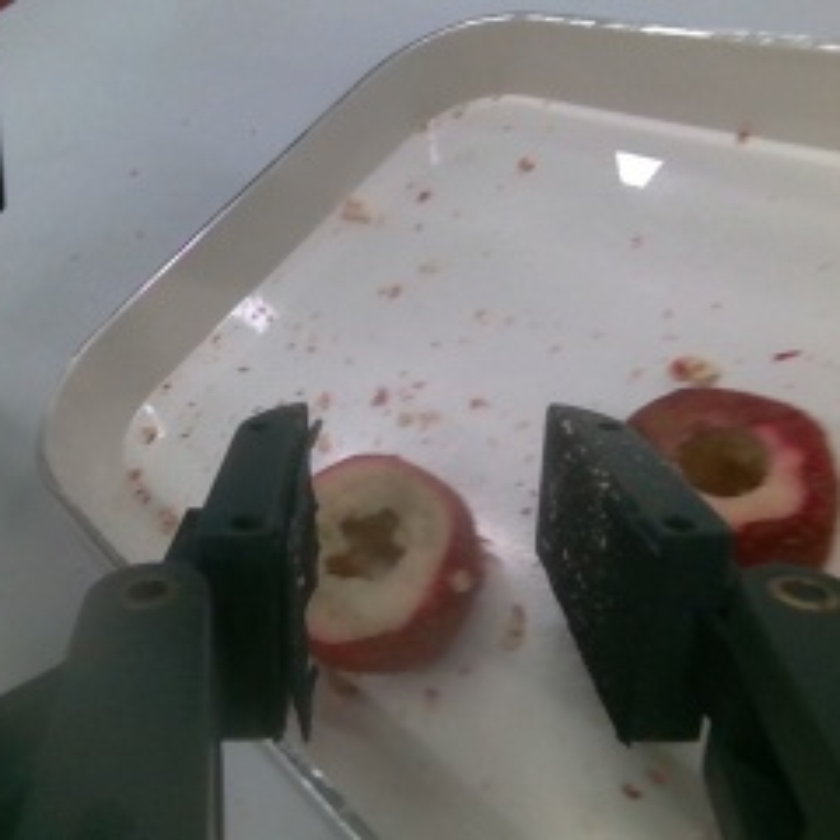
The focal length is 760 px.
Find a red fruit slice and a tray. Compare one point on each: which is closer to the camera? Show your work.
Red fruit slice: at (743, 446), depth ≈ 9.9 cm
Tray: at (589, 201), depth ≈ 15.7 cm
Depths: 9.9 < 15.7
Answer: red fruit slice
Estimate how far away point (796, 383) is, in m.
0.118
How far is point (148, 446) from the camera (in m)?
0.164
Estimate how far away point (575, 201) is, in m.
0.158
